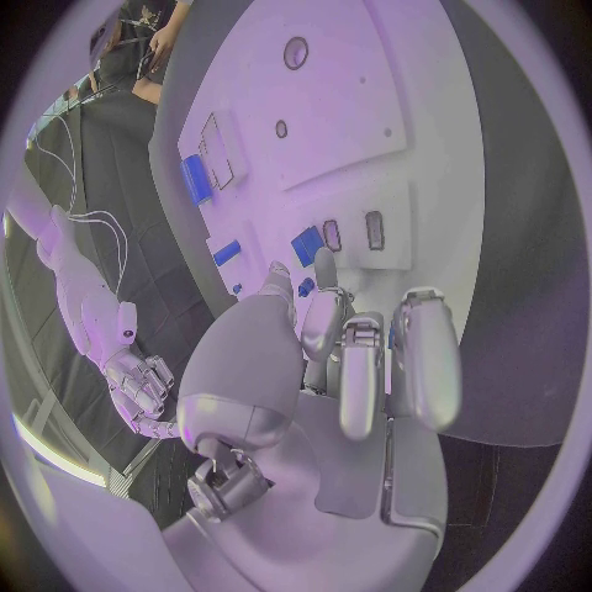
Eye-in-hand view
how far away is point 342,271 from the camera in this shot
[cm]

It's roughly 15.4 cm from the lens.

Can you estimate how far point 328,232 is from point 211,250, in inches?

approx 9.8 in

